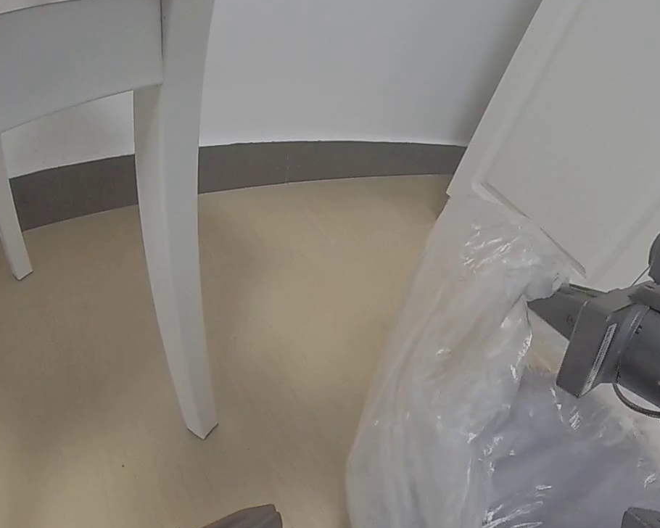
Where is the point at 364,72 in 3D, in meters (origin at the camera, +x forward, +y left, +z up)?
(0.713, -0.050, 0.376)

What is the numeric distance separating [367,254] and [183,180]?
496 millimetres

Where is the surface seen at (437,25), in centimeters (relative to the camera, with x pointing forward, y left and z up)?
(69.7, -18.8, 49.7)

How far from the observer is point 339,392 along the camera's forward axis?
1.506 feet

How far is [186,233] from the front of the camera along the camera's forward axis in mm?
236

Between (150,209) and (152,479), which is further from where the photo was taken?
(152,479)

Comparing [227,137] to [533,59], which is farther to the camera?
[227,137]

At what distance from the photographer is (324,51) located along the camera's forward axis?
25.56 inches

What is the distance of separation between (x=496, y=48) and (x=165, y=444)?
1002 millimetres

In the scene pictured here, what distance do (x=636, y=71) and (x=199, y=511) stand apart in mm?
767

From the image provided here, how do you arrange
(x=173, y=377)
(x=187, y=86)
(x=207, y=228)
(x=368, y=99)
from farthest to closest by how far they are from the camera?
(x=368, y=99) > (x=207, y=228) > (x=173, y=377) > (x=187, y=86)

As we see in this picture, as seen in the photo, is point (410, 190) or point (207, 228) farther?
point (410, 190)

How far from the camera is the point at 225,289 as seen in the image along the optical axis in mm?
555

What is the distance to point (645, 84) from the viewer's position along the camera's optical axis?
1.263ft

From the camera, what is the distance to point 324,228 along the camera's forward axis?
72.0 centimetres

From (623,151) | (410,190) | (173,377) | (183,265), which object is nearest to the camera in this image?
(183,265)

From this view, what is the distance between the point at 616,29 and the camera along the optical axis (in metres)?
0.404

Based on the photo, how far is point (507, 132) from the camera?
0.606 m

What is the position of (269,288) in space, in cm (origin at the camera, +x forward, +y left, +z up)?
(57.4, 9.1, -3.5)

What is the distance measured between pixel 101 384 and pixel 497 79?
1.027 m

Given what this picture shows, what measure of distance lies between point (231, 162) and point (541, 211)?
0.559m

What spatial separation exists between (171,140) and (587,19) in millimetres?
605

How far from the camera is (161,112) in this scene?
7.03 inches
